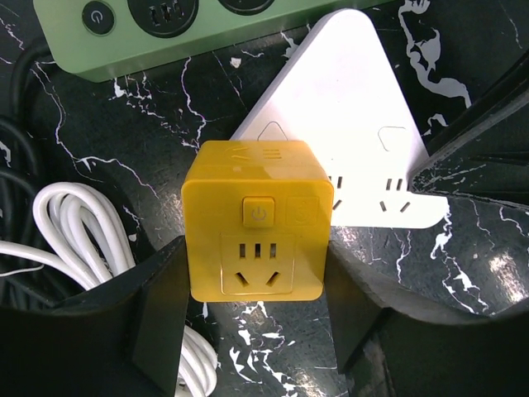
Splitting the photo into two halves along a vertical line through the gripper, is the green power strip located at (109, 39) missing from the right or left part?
right

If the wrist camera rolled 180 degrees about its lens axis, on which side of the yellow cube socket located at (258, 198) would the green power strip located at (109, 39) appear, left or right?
right

